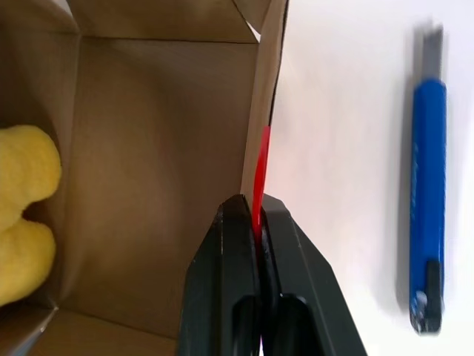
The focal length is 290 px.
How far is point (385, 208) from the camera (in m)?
0.153
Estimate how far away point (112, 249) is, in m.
0.155
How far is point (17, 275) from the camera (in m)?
0.131
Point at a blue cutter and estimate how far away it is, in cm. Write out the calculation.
Position in the image: (427, 200)
Edges: (425, 334), (430, 32)
Apparent size = sqrt((430 - 425)**2 + (334 - 32)**2) = 302 px
Actual size ~ 14.9 cm
Distance = focal length * actual size / apparent size = 290 * 14.9 / 302 = 14.3 cm
